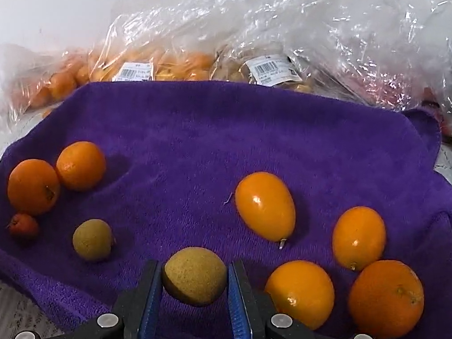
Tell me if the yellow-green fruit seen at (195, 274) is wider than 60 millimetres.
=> No.
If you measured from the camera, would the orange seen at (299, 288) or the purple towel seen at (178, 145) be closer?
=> The orange.
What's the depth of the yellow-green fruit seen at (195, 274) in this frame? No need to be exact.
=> 11 centimetres.
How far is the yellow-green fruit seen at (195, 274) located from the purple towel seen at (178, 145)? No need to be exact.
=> 14 centimetres.
